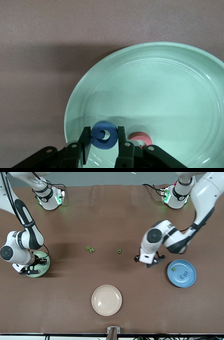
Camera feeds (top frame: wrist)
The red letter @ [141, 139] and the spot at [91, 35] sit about 135mm from each other.
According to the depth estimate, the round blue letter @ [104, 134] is 146mm from the camera.
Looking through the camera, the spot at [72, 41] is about 148mm away.
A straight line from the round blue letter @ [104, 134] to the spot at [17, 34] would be 146mm long.
